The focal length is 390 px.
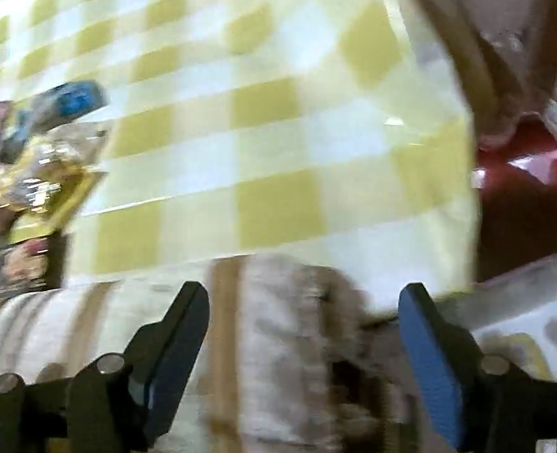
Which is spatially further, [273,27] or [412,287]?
[273,27]

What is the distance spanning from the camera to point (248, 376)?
0.474 ft

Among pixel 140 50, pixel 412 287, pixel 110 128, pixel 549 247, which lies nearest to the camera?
pixel 412 287

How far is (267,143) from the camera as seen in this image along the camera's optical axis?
11.03 inches

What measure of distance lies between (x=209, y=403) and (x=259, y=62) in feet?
0.964

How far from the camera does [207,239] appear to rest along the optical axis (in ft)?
0.814

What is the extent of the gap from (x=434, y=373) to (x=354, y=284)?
0.431ft

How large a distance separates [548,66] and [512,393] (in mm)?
927

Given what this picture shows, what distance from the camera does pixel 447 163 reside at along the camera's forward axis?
0.227 meters

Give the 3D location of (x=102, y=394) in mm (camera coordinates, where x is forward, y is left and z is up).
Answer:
(72, 38, -37)

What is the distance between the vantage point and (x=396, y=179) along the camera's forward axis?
242 millimetres

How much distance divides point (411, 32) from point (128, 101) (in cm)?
26.7

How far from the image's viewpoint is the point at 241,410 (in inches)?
5.30

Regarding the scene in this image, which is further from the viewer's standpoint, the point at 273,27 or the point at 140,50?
the point at 140,50

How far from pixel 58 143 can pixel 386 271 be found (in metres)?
0.293

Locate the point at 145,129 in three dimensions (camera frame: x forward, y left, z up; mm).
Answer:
(317, 118, 83)

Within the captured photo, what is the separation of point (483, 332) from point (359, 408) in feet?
0.559

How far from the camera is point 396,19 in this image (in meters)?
0.232

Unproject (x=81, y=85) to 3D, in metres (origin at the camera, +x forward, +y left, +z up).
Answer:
(0.353, 0.214, 0.145)

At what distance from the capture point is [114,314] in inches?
6.27

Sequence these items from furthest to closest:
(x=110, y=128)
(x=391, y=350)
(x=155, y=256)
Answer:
(x=110, y=128) → (x=155, y=256) → (x=391, y=350)

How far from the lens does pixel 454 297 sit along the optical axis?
202 millimetres

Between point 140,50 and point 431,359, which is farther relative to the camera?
point 140,50
